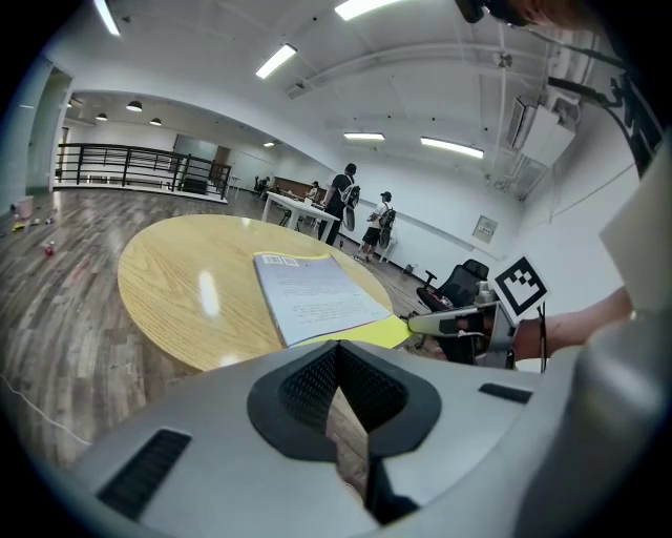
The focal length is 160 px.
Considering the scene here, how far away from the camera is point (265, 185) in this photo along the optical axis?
5.270m

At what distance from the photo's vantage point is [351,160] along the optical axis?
511.5 centimetres

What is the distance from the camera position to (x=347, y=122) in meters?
3.570

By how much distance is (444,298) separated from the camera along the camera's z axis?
161.6cm

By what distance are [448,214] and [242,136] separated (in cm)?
679.4

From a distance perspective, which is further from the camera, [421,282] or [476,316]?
[421,282]

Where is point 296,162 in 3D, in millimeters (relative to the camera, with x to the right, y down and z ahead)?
(-1476, -3917, 5257)

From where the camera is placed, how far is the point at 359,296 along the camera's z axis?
0.282m

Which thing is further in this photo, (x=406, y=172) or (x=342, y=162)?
(x=342, y=162)

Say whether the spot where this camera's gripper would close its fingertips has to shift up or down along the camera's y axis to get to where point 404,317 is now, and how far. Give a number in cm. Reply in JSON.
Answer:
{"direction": "down", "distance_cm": 52.6}

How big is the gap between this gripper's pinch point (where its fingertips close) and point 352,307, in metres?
0.140

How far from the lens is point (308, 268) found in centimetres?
30.8

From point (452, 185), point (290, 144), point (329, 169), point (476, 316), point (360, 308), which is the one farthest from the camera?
point (329, 169)

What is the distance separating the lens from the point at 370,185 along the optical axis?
4.756 m

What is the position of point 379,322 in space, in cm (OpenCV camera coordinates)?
(6.9, 8.8, 23.8)

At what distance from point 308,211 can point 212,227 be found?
1.242 meters

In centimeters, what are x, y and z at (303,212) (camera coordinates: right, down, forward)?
(-31.3, -52.7, 149.5)

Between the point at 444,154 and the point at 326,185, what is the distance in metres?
3.812

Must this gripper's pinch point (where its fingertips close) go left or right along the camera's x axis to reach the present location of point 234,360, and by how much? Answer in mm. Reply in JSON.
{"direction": "left", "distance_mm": 100}

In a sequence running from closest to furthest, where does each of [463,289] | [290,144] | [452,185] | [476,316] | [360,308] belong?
1. [476,316]
2. [360,308]
3. [463,289]
4. [452,185]
5. [290,144]

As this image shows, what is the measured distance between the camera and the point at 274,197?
1743 millimetres

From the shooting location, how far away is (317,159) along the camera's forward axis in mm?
4624

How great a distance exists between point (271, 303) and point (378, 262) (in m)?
4.111

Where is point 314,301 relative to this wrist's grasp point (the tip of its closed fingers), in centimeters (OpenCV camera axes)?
(-3.9, -0.3, 11.8)

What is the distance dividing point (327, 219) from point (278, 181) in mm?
5043

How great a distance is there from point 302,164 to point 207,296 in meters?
6.456

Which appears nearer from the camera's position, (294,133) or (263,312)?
(263,312)
